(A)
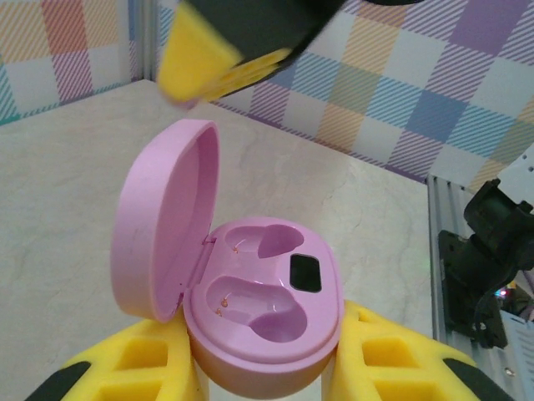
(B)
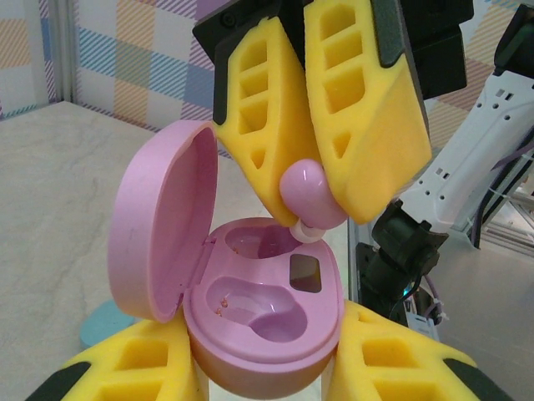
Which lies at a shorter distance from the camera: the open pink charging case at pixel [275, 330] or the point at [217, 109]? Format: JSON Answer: {"result": "open pink charging case at pixel [275, 330]"}
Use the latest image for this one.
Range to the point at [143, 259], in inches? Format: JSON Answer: {"result_in": 2.2}
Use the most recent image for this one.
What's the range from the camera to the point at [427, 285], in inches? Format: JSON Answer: {"result_in": 21.9}
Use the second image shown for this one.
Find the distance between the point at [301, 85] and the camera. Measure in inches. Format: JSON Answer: {"result_in": 4.2}
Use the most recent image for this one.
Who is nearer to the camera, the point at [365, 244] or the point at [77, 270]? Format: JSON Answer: {"result": "point at [77, 270]"}
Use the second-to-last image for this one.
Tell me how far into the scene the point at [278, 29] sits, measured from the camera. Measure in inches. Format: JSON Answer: {"result_in": 5.8}
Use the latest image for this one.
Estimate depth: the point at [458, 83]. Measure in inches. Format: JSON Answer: {"result_in": 5.1}
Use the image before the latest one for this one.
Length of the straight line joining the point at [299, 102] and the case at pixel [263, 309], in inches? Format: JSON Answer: {"result_in": 28.5}
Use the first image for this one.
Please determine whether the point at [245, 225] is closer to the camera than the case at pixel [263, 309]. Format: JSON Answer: {"result": false}
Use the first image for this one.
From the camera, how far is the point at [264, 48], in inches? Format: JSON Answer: {"result_in": 5.7}
